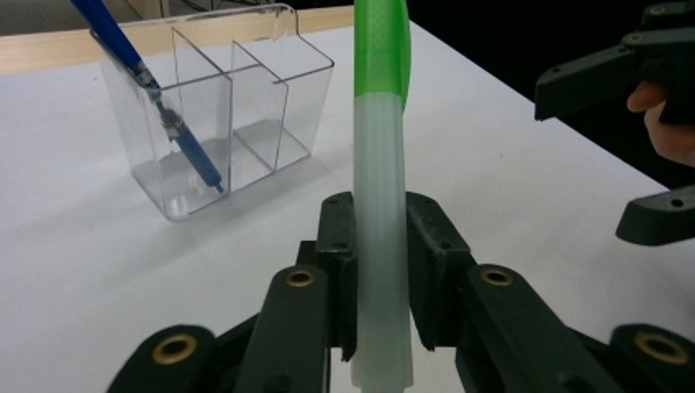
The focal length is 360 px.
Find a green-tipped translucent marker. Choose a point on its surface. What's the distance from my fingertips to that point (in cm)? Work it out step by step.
Where the fingertips would meet: pixel (377, 220), depth ≈ 11.4 cm
Green-tipped translucent marker: pixel (379, 213), depth ≈ 8.9 cm
Forward = object depth - fingertip depth = 8.9 - 11.4 = -2.5 cm
Right of the fingertips ≈ -0.2 cm
Down from the fingertips ≈ -0.3 cm
Straight-line distance = √(forward² + right² + down²) = √((-2.5)² + (-0.2)² + (-0.3)²) = 2.5 cm
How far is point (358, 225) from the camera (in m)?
0.091
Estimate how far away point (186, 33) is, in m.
0.212
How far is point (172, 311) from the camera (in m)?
0.195
